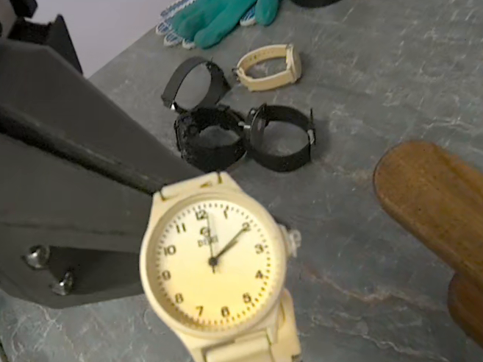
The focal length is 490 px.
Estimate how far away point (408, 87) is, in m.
0.47
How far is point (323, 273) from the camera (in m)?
0.39
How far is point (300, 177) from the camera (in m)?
0.45
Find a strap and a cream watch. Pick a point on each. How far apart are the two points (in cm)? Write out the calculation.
Strap: at (267, 115), depth ≈ 48.5 cm
Cream watch: at (218, 250), depth ≈ 10.2 cm
Offset across the image ≈ 13.5 cm
Depth offset = 48.5 − 10.2 = 38.3 cm
Straight-line distance = √(offset across the image² + depth offset²) = √(13.5² + 38.3²) = 40.6 cm
